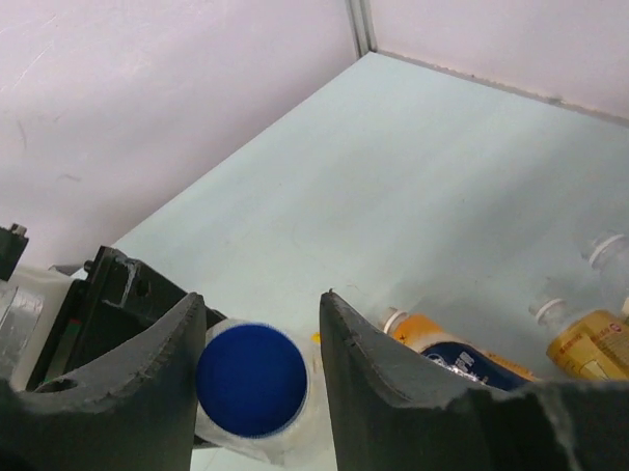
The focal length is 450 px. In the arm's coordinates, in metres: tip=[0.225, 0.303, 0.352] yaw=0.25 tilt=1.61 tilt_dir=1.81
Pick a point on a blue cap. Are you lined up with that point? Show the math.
Blue cap: at (250, 381)
Going straight down, the gripper lands: below the picture
Gap right in the picture ≈ 0.003 m
Gap up in the picture ≈ -0.035 m (measured in the arm's xy plane; from this camera angle, the point appears above the landing spot)
Picture right, in the arm's axes = (cos(yaw), sin(yaw)) = (cos(0.25), sin(0.25)) = (0.969, 0.247)
Picture up, in the arm's axes = (-sin(yaw), cos(yaw)) = (-0.247, 0.969)
Move = gap right × picture right + gap up × picture up = 0.003 × (0.969, 0.247) + (-0.035) × (-0.247, 0.969) = (0.012, -0.033) m
Target = tip + move = (0.225, 0.303) + (0.012, -0.033) = (0.237, 0.270) m
Distance to move = √(0.012² + (-0.033)²) = 0.035 m
Lined up (within 0.02 m)? 0.035 ≥ 0.02, so no
